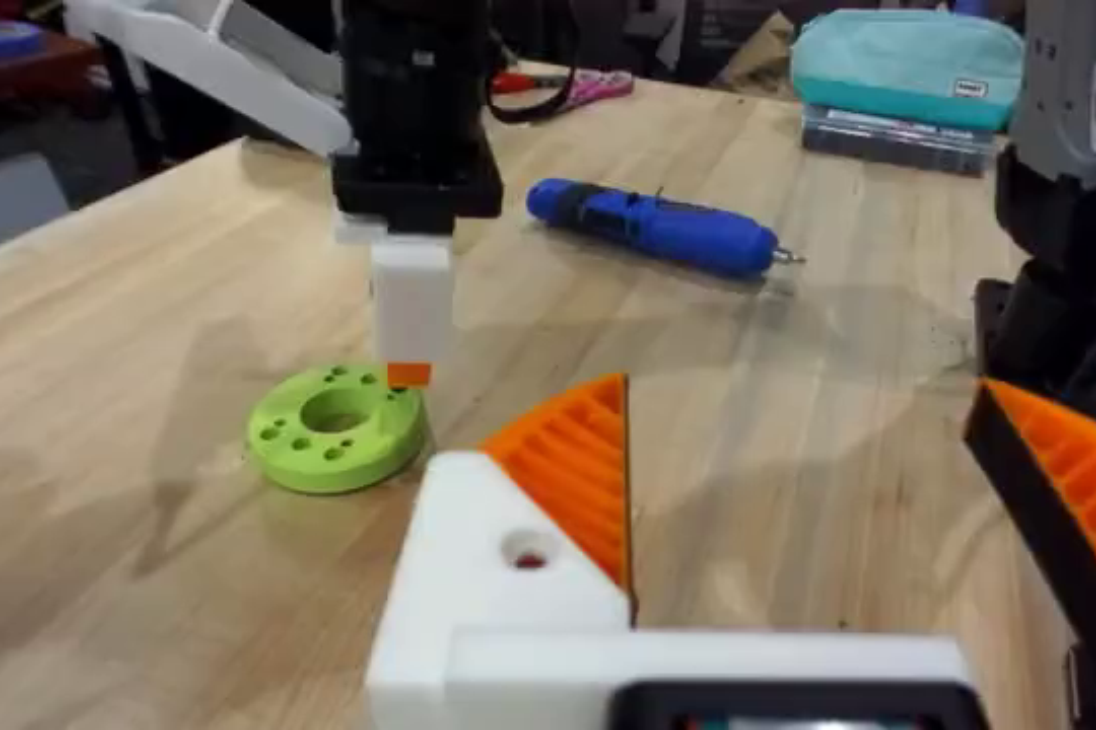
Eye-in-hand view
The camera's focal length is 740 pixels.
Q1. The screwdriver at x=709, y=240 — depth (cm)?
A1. 54.6 cm

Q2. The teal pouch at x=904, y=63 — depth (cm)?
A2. 74.1 cm

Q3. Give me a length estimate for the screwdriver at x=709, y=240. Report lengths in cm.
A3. 22.8 cm

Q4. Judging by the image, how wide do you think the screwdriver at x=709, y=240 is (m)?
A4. 0.043 m

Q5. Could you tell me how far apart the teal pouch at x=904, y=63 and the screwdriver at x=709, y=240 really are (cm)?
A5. 36.1 cm

